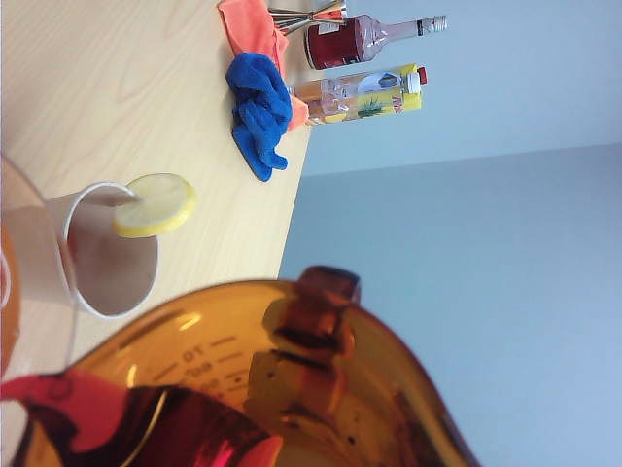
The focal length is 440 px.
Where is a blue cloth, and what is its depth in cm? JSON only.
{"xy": [262, 112], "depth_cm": 58.5}
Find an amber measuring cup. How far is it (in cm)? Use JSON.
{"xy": [290, 354], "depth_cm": 8.2}
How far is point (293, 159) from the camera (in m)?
0.813
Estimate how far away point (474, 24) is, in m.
1.774
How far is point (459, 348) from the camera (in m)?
1.710
